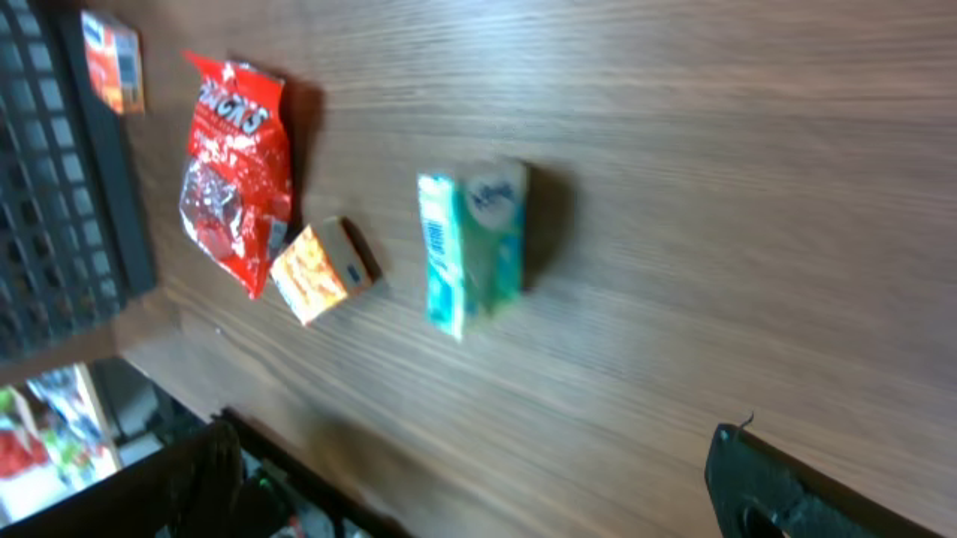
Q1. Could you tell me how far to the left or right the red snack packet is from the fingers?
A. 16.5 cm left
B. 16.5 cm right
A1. A

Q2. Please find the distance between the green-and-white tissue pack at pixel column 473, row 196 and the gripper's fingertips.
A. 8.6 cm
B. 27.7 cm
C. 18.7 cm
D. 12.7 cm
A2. D

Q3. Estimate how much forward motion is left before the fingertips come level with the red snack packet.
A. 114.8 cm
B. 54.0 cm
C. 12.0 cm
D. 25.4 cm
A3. D

